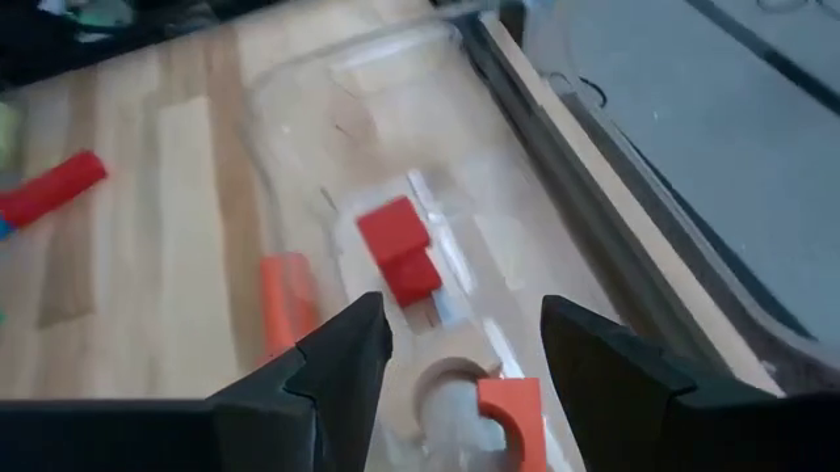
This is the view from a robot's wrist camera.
[request] What distance separates the orange arch block at pixel (x=516, y=409) from the camera? In cm, please.
[reply] 18.0
[request] Not the length, the width: how wide is the red block at pixel (x=399, y=249)? In cm, please.
[reply] 2.9
[request] Check which of the red block at pixel (x=399, y=249) and the orange bar is farther from the camera.
[reply] orange bar
[request] What is the true 3D distance from the red block at pixel (x=399, y=249) to the orange bar at pixel (x=285, y=302)? In cm, please.
[reply] 8.1
